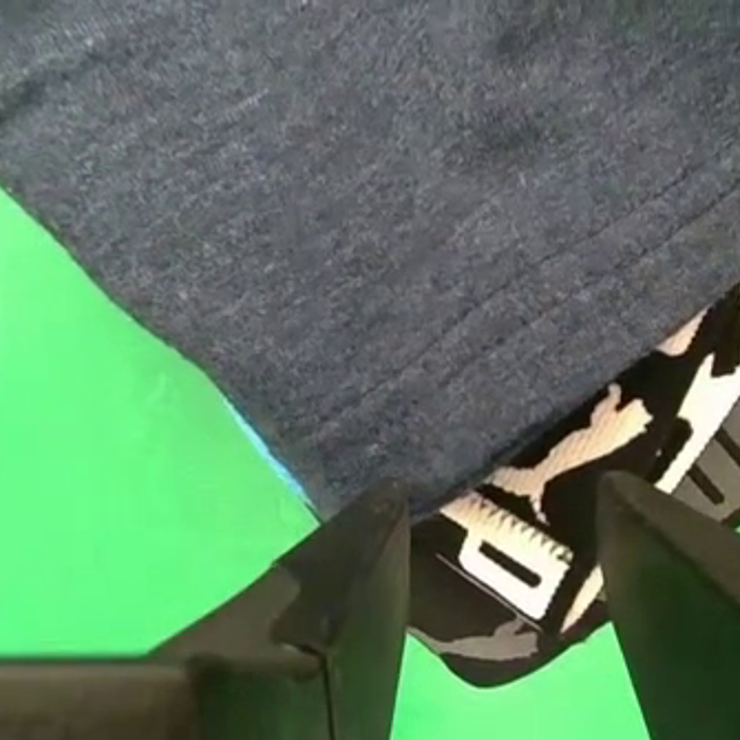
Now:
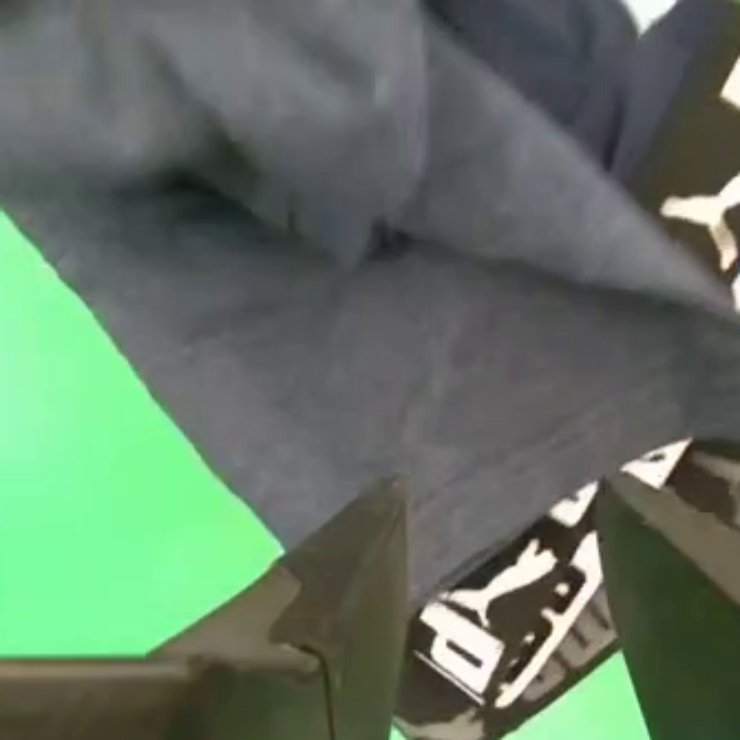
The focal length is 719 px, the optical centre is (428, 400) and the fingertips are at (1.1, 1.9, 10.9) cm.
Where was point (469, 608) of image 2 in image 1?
[516, 494]
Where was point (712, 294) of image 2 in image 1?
out of view
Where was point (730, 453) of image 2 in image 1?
out of view
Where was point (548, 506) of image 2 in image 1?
[633, 347]
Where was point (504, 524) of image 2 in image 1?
[568, 382]
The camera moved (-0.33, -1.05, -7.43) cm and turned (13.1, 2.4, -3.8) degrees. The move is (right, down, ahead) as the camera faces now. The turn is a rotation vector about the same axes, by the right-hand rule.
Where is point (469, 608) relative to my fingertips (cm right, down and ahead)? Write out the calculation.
Same point in image 1: (516, 494)
Lens distortion: small
Without the rotation = (516, 494) rotated by (-13.1, -2.4, 3.8) degrees = (477, 674)
Shift in y = 674 - 608 = 66 px
Pixels from centre = 674 - 400 = 274 px
Depth = (focal length * move down - pixels from centre * move ahead) / shift = (719 * (-1.05) - 274 * (-7.43)) / 66 = (-754.95 - (-2035.82)) / 66 = 1280.87 / 66 = 19.4 cm
Right of the camera = (x - centre x) * depth / focal length = (469 - 428) * 19.4 / 719 = 1.1 cm
Down from the camera = (y - centre y) * depth / focal length = (608 - 400) * 19.4 / 719 = 5.6 cm
From the fingertips = (right, down, depth) - fingertips = (1.1, 5.6, 19.4) - (1.1, 1.9, 10.9) = (0.0, 3.7, 8.5) cm
If I closed now, would that point be between the fingertips? no
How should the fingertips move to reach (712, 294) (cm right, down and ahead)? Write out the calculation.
Same point in image 1: out of view, so can't triangulate
Depth by eye ~ 17.5 cm
Right of the camera = (x - centre x) * depth / focal length = (712 - 428) * 17.5 / 719 = 6.9 cm
Down from the camera = (y - centre y) * depth / focal length = (294 - 400) * 17.5 / 719 = -2.6 cm
From the fingertips = (right, down, depth) - fingertips = (6.9, -2.6, 17.5) - (1.1, 1.9, 10.9) = (5.8, -4.5, 6.6) cm
If I closed now, would that point be between the fingertips? no
